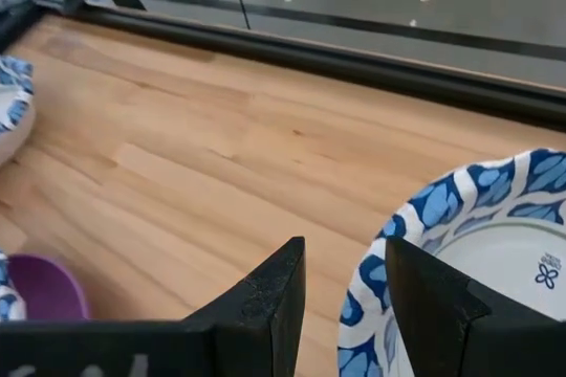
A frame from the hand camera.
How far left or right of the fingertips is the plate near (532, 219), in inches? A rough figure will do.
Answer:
right: 3 in
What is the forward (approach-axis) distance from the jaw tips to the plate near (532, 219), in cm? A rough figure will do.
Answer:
approximately 4 cm
